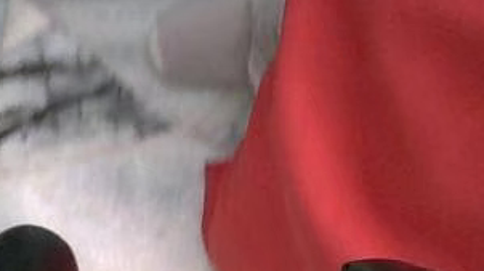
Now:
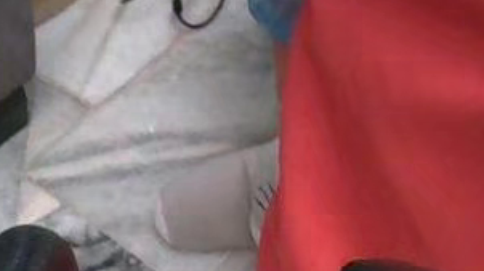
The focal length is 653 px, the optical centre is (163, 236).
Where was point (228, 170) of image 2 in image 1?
[231, 4]
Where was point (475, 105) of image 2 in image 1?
out of view
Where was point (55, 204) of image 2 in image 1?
[45, 21]
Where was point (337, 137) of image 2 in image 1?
[345, 26]
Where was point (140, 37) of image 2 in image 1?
out of view
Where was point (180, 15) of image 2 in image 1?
out of view
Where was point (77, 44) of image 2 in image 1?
out of view
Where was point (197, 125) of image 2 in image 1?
out of view
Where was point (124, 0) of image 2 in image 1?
out of view
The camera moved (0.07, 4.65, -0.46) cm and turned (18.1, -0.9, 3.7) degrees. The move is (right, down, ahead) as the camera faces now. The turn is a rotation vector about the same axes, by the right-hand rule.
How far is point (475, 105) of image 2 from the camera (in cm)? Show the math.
Match in image 1: out of view, so can't triangulate
Depth ≈ 26.7 cm
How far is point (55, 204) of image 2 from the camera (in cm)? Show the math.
Match in image 1: (45, 21)
Lens distortion: small
Corrected for the turn = (45, 21) rotated by (-18.1, 0.9, -3.7) degrees = (55, 242)
Parallax in y = 242 − 204 = 38 px
Pixels from centre = 242 − 236 = 6 px
Depth = (focal length × move down − pixels from centre × move ahead) ÷ parallax = (653 × 4.65 − 6 × (-0.46)) ÷ 38 = (3036.45 − (-2.76)) ÷ 38 = 3039.21 ÷ 38 = 80.0 cm
